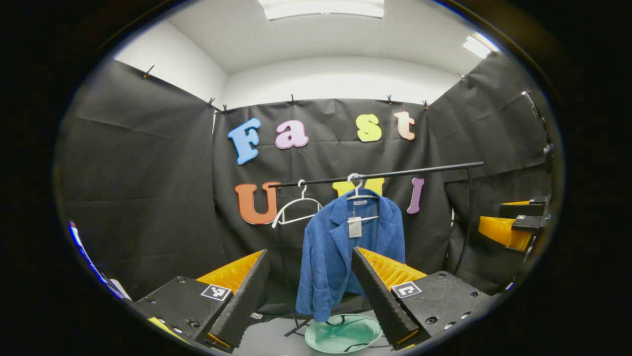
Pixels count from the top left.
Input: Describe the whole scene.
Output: Black fabric covers the walls of a small area under a white ceiling, and large colorful letters are fixed to the back. A blue jacket with a tag and an empty white hanger hang from a black rail, with a pale green basket-like container below. Black and yellow-orange gripper jaws reach in from the bottom of the round fisheye view.
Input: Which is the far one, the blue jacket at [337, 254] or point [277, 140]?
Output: Looks like point [277, 140].
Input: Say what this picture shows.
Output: A wide-angle view shows a gripper's two jaws in front of a blue jacket hanging from a black rail, with colorful letters on a black cloth backdrop.
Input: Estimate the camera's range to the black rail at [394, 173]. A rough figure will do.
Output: Estimated at 50 cm.
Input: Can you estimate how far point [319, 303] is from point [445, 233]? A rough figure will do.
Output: Straight line: 101 cm.
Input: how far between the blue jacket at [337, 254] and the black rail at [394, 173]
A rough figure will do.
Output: About 35 cm apart.
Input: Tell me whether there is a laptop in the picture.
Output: No, there is no laptop in the picture.
